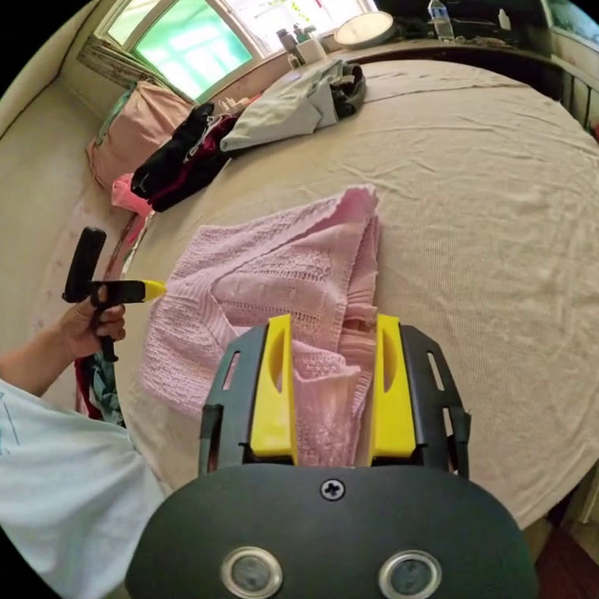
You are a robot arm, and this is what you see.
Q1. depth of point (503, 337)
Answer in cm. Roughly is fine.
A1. 12cm

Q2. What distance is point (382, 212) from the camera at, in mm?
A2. 216mm

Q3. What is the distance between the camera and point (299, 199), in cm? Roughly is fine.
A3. 29cm

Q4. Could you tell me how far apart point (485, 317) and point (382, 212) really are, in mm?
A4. 147mm

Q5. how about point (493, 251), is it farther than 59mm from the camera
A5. Yes

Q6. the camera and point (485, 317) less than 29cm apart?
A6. Yes

